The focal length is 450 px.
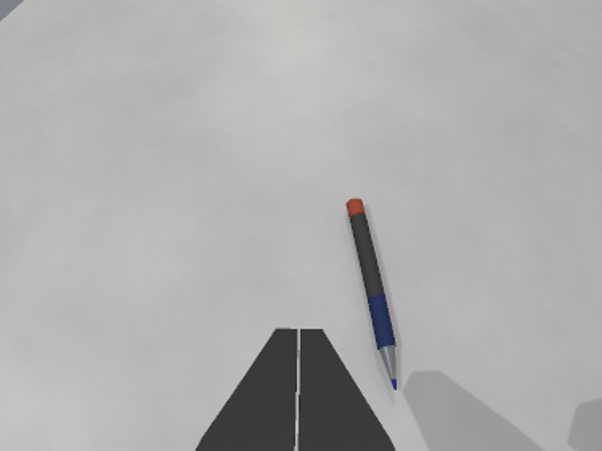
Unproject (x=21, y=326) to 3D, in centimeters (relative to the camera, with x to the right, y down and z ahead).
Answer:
(-14.7, 5.6, 20.1)

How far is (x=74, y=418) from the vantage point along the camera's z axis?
0.183 meters

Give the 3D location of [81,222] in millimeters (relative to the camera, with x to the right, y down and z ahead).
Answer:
(-125, -1, 233)

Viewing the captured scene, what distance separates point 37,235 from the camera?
0.745 feet

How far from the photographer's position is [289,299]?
0.220m

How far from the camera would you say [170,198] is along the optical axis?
0.244m

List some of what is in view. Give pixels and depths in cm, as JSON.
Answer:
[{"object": "pen", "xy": [373, 286], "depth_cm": 21.6}]

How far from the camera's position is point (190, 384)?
197mm

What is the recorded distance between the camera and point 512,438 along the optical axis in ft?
0.620

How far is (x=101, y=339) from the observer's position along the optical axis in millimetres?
203

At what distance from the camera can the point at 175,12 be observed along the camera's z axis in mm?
329
